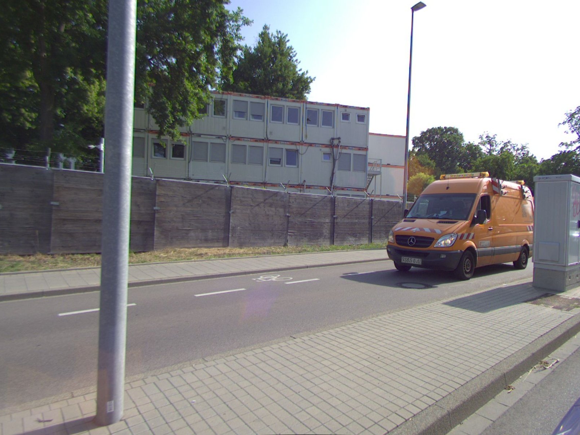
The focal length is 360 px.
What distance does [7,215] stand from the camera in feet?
28.5

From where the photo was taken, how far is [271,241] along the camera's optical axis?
13320mm

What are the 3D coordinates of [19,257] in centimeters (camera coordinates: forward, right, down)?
(866, -625, 90)

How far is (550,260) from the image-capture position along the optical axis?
677 centimetres

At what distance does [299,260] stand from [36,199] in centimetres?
681

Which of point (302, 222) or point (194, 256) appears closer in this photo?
point (194, 256)

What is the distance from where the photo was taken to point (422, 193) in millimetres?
10251

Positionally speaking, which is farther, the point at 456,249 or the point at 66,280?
the point at 456,249

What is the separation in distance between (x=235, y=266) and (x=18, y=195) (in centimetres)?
531

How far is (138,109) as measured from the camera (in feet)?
7.65

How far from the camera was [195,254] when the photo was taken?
10.6 meters

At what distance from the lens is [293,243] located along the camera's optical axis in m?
14.0

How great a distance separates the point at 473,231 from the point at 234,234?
7414mm

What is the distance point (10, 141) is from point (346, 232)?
27.3m

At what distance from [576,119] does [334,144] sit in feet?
198

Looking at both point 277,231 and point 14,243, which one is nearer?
point 14,243

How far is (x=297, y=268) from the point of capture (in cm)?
983

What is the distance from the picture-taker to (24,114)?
24.9m

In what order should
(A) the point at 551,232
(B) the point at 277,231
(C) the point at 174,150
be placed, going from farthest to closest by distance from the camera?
(C) the point at 174,150, (B) the point at 277,231, (A) the point at 551,232

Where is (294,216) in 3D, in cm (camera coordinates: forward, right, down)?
(1393, 18, -3)

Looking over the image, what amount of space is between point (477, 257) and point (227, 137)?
715 inches

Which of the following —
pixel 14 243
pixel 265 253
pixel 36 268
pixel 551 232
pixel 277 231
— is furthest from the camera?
pixel 277 231

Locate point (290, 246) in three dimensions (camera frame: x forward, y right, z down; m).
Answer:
(13.35, 0.05, 1.02)
